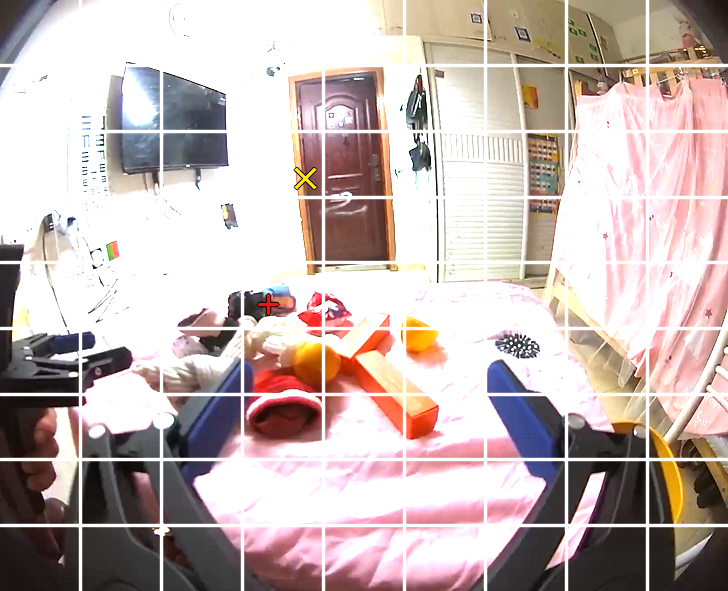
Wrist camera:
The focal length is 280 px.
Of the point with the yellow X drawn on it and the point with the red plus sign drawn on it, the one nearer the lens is the point with the red plus sign drawn on it.
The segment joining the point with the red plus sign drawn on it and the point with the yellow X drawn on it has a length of 2.48 m.
